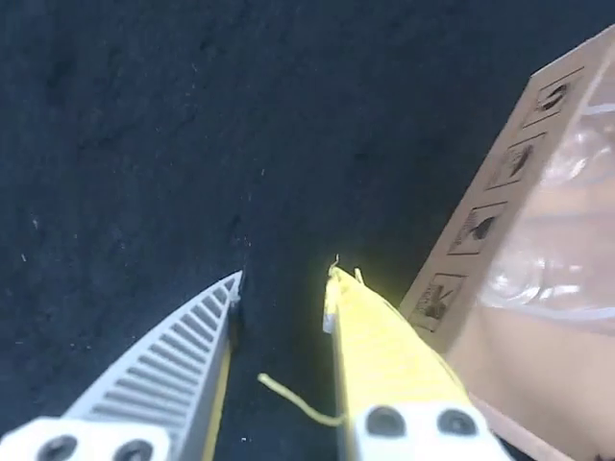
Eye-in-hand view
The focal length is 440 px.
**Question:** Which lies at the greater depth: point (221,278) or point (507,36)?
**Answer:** point (507,36)

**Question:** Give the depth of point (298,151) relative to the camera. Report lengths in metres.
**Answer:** about 0.183 m

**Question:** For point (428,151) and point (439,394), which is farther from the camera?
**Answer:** point (428,151)

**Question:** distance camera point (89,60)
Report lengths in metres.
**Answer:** about 0.174 m

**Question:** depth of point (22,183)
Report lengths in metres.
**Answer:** about 0.165 m

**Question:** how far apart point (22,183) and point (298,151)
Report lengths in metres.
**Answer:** about 0.106 m

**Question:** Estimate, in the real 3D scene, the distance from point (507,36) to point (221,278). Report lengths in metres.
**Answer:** about 0.170 m

